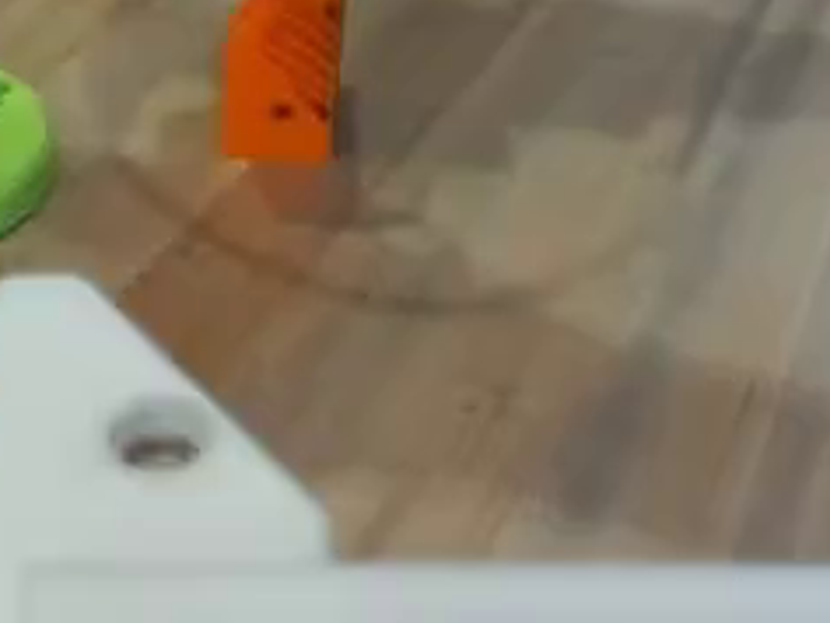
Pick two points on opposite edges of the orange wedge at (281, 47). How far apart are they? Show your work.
Physical size ~ 4.0 cm
Edges: (227, 37), (340, 58)
Size in the image = sqrt((340 - 227)**2 + (58 - 37)**2) = 115 px
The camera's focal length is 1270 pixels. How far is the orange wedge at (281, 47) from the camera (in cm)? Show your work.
Depth = focal length * physical size / size in the image = 1270 * 4.0 / 115 = 44.2 cm
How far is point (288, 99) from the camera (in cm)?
43.6
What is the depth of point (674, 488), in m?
0.351
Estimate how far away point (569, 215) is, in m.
0.441
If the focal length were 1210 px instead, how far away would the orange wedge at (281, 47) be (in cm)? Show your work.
Depth = focal length * physical size / size in the image = 1210 * 4.0 / 115 = 42.1 cm
